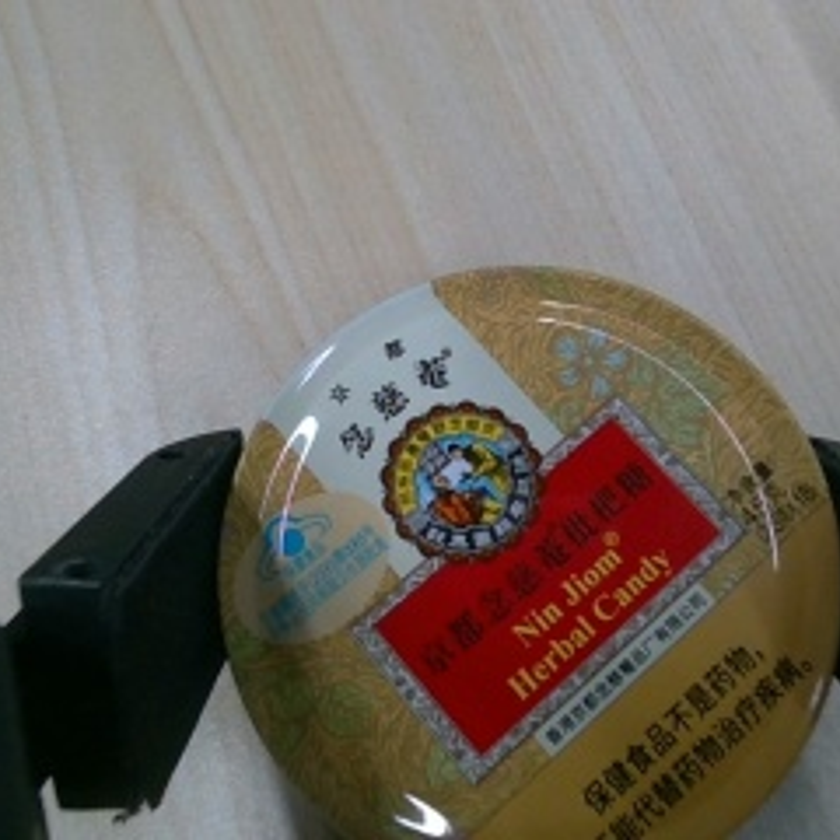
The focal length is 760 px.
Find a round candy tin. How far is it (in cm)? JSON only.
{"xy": [530, 579], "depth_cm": 7.3}
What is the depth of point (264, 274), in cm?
11.9
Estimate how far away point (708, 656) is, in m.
0.071
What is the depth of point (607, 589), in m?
0.073
